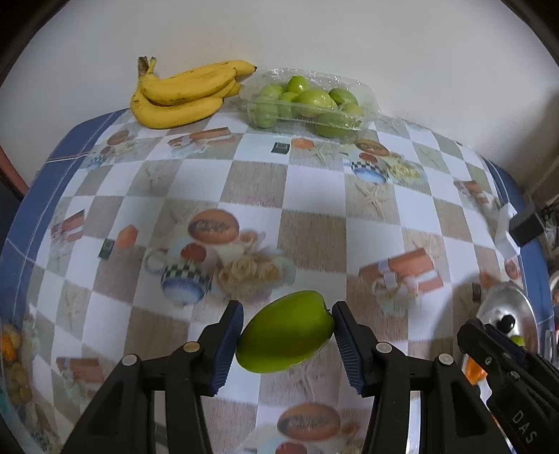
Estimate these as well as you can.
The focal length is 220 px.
Give an estimate of the distance between the spot at pixel (182, 178) and the green fruit seen at (285, 335).
[A] 132 mm
[B] 218 mm
=> [B] 218 mm
How far apart are the spot at pixel (404, 244) and the spot at pixel (338, 80) in real space, point to point?
[A] 286 mm
[B] 118 mm
[C] 76 mm
[D] 183 mm
=> [A] 286 mm
Would the green fruit seen at (285, 335) be more than 50 mm from the camera in this shot?
[A] No
[B] Yes
=> [B] Yes
How distant is the spot at pixel (100, 224) from the spot at pixel (421, 188)?
[A] 784 mm
[B] 420 mm
=> [B] 420 mm
